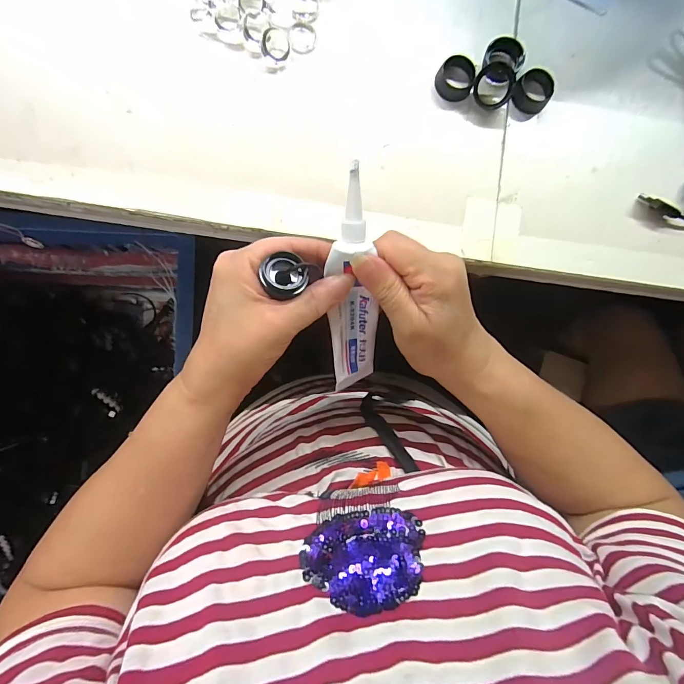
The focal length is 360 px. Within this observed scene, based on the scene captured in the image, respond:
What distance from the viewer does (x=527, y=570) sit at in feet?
0.656

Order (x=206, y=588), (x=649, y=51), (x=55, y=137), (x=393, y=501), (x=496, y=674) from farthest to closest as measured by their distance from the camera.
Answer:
(x=649, y=51) → (x=55, y=137) → (x=393, y=501) → (x=206, y=588) → (x=496, y=674)

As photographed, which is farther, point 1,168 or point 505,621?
point 1,168

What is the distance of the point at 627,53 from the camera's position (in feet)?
0.956

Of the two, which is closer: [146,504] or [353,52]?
[146,504]

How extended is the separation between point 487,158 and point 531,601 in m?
0.290

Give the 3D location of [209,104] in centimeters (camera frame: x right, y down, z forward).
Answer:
(-9.6, -17.2, 26.3)

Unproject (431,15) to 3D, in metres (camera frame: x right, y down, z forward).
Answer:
(0.069, -0.252, 0.280)

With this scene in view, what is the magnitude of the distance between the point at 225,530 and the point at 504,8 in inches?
16.71

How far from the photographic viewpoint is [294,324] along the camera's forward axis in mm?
214

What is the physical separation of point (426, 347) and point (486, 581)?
13.0 cm

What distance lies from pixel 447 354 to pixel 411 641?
5.93 inches

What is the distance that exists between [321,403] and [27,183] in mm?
285

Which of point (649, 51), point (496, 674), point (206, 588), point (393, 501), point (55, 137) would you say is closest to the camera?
point (496, 674)

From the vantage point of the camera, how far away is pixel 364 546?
0.698ft

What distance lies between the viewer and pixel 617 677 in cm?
15.4

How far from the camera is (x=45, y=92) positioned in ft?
0.842

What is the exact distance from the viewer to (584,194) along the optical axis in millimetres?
283

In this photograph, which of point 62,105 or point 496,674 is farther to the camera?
point 62,105

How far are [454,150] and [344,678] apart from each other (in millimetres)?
330

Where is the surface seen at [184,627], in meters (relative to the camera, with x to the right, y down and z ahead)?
(-0.074, 0.134, 0.171)

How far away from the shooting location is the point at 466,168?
27.9 centimetres

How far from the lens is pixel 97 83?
0.258 metres
